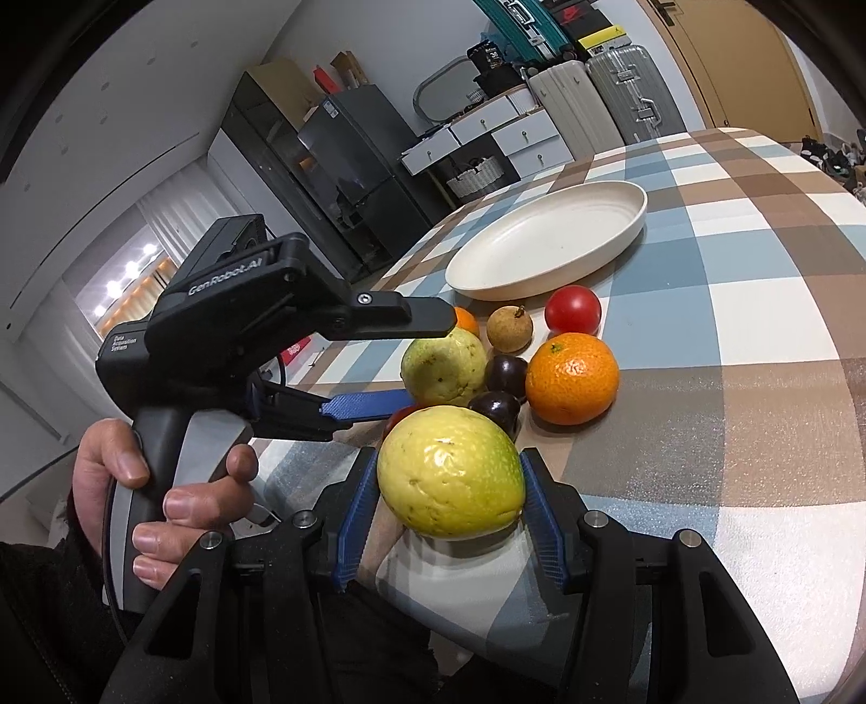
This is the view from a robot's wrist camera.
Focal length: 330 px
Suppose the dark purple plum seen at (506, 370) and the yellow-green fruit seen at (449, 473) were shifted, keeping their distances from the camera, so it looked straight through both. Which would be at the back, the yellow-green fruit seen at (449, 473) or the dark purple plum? the dark purple plum
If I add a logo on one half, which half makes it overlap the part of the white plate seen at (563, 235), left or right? right
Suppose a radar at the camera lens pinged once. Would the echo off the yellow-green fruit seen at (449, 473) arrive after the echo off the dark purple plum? no
